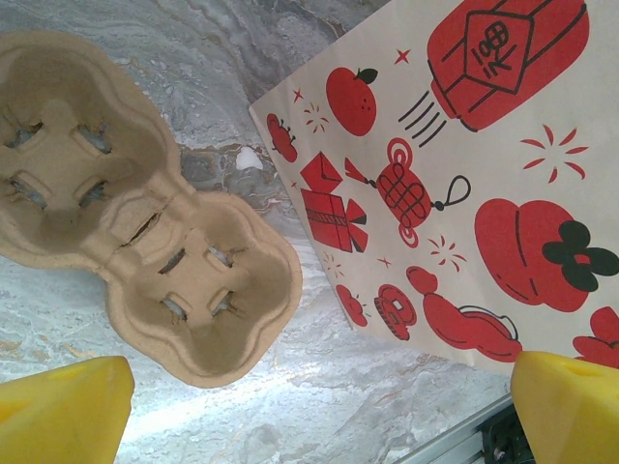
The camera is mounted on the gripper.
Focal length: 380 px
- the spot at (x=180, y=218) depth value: 220 mm
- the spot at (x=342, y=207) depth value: 258 mm
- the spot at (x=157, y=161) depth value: 219 mm
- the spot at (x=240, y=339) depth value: 243 mm
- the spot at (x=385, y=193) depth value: 219 mm
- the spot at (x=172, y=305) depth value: 255 mm
